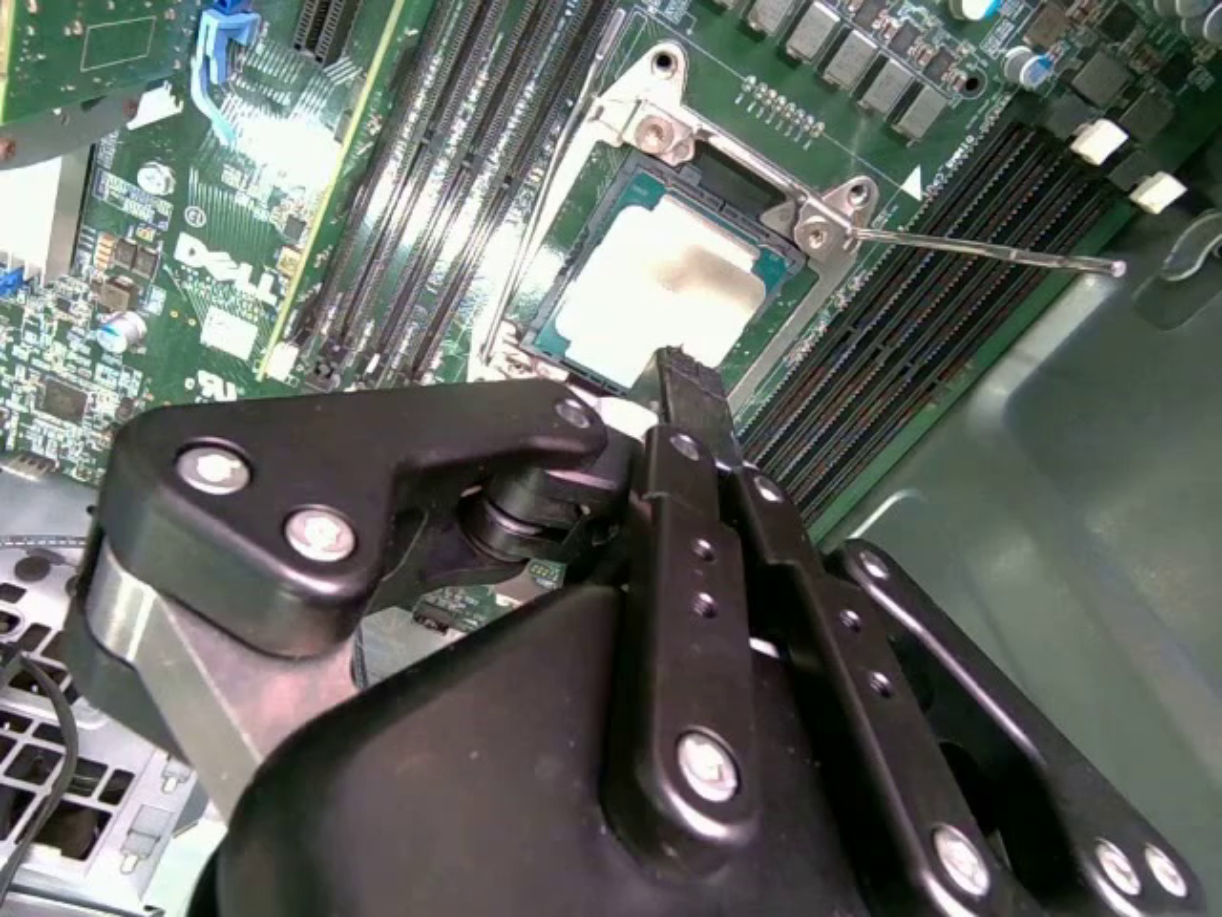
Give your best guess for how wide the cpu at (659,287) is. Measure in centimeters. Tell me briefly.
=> A gripper closing on the cpu at (659,287) needs an opening of about 4.2 cm.
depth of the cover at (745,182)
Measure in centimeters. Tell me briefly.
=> In camera coordinates, the cover at (745,182) has a depth of 17.6 cm.
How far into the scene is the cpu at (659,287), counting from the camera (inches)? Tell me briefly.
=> The cpu at (659,287) is at a depth of 7.3 in.
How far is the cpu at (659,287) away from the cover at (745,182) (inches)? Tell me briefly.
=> The real-world distance between the cpu at (659,287) and the cover at (745,182) is approximately 1.2 in.
